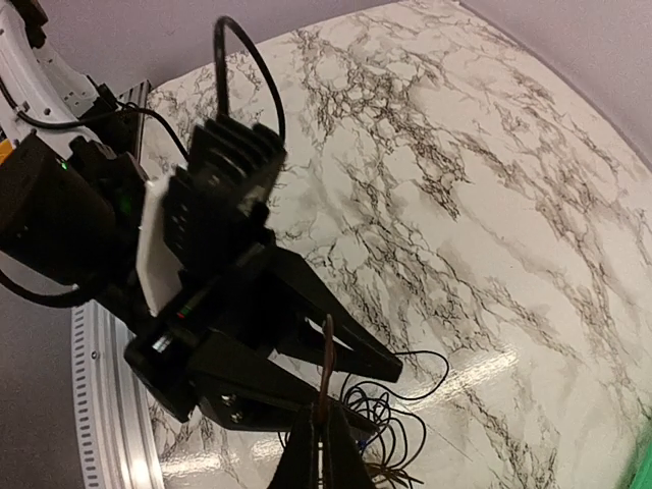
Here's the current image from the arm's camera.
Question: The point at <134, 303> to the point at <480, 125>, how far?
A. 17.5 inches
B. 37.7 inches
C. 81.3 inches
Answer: A. 17.5 inches

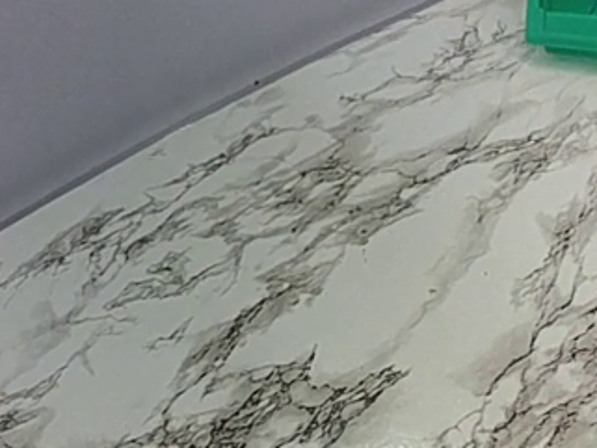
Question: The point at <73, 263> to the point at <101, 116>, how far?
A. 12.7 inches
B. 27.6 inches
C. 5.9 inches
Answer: C. 5.9 inches

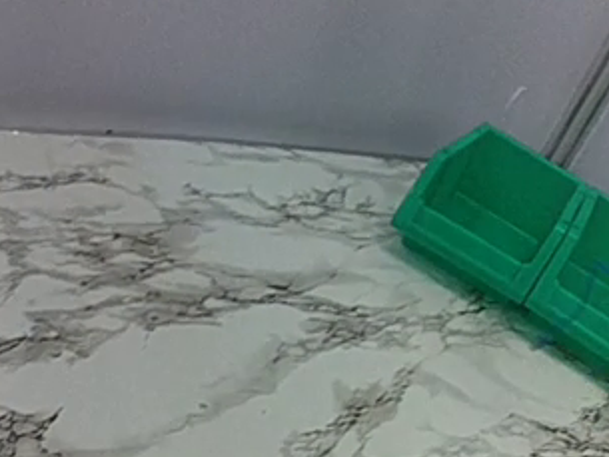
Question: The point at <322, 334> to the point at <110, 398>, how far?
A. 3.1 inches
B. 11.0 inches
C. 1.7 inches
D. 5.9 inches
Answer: D. 5.9 inches

